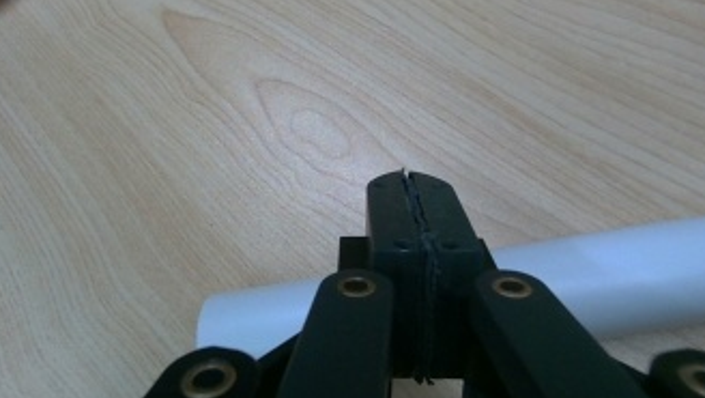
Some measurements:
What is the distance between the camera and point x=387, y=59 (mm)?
160
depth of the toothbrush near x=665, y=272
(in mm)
94
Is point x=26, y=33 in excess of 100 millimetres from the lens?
yes
